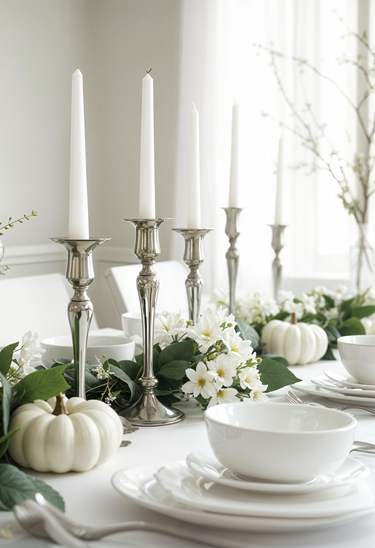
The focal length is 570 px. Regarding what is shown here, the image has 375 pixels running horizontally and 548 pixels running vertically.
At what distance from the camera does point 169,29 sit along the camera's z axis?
332 cm

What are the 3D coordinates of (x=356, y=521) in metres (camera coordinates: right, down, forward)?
(0.15, 0.23, 0.52)

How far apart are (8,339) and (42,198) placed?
1.71 metres

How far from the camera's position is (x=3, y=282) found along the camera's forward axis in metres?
1.73

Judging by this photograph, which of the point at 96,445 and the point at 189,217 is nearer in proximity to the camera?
the point at 96,445

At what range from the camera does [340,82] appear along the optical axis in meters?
3.06

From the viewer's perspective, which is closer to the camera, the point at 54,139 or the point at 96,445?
the point at 96,445

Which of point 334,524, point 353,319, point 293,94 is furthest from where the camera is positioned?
point 293,94

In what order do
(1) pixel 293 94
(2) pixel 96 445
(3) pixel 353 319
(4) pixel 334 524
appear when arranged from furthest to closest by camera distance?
1. (1) pixel 293 94
2. (3) pixel 353 319
3. (2) pixel 96 445
4. (4) pixel 334 524

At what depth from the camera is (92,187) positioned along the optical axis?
3.61 metres

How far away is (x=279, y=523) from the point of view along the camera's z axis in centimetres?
48

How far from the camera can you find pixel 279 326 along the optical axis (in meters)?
1.28

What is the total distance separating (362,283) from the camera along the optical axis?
1.87 metres

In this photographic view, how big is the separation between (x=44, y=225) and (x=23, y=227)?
142 millimetres

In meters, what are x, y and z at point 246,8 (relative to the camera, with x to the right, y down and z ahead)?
(0.32, -1.43, 3.08)

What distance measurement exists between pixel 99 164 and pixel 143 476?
10.6ft

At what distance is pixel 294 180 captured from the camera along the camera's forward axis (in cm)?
308

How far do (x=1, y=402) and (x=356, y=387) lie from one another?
0.59 m

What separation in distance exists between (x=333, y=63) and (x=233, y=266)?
2198 mm

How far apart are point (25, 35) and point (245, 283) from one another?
1.77 metres

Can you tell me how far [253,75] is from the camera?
3.11 m

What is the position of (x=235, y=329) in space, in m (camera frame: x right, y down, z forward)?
(0.10, 0.12, 1.20)

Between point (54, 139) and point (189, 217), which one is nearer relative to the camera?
point (189, 217)
